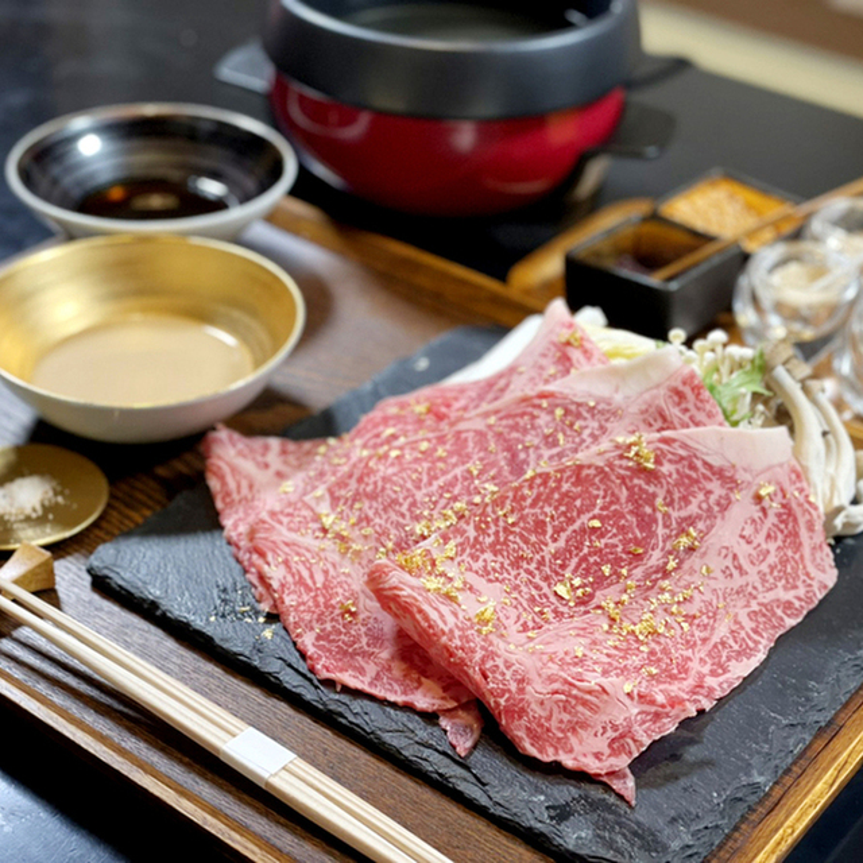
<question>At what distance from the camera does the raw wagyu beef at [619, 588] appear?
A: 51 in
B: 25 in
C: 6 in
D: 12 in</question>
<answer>B: 25 in</answer>
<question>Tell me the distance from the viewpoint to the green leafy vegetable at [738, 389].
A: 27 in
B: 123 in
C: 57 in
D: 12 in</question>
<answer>A: 27 in</answer>
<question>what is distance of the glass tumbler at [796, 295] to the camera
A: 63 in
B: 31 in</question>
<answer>B: 31 in</answer>
